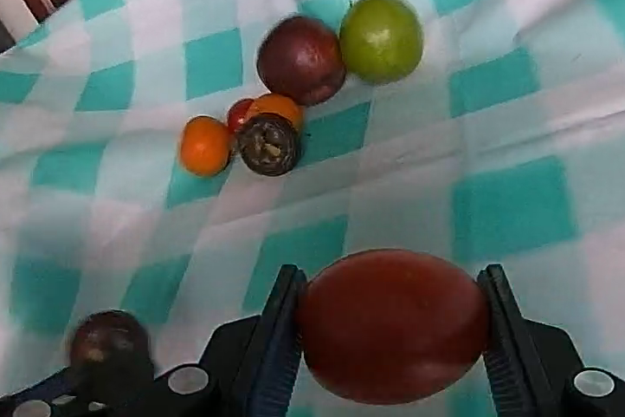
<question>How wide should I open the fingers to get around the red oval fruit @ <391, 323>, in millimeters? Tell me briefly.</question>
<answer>The breadth of the red oval fruit @ <391, 323> is about 39 mm.</answer>
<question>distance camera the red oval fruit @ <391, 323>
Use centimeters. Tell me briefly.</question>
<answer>Measured from the camera, the red oval fruit @ <391, 323> is 9.9 cm away.</answer>
